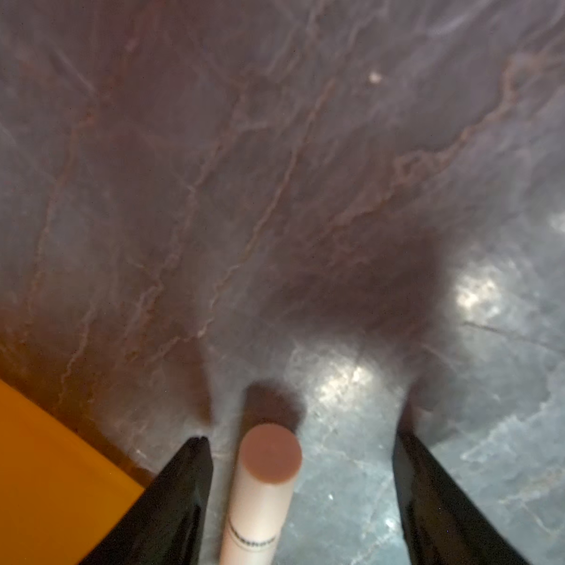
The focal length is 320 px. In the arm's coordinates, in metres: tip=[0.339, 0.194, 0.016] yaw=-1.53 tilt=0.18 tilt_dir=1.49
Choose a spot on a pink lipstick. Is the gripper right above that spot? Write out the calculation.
Pink lipstick: at (266, 480)
Where the gripper would land: (300, 457)
Offset right in the image ≈ -0.007 m
Offset up in the image ≈ 0.004 m
Image right, in the arm's axes = (cos(yaw), sin(yaw)) = (cos(-1.53), sin(-1.53)) = (0.041, -0.999)
Image up, in the arm's axes = (-sin(yaw), cos(yaw)) = (0.999, 0.041)
Move = offset right × image right + offset up × image up = -0.007 × (0.041, -0.999) + 0.004 × (0.999, 0.041) = (0.004, 0.007) m
Goal = tip + move = (0.339, 0.194) + (0.004, 0.007) = (0.343, 0.201) m
Distance to move = √(0.004² + 0.007²) = 0.008 m
Lined up (within 0.02 m)? 0.008 < 0.02, so yes
